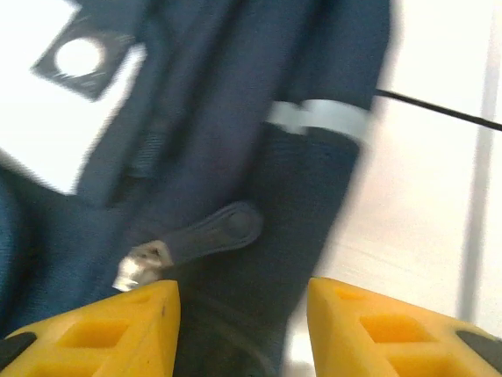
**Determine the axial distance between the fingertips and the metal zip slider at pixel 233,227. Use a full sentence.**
Counting only the direction the gripper points, the metal zip slider at pixel 233,227 is ahead of the jaw tips by 0.8 inches.

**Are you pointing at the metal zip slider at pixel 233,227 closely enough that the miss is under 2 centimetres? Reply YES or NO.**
YES

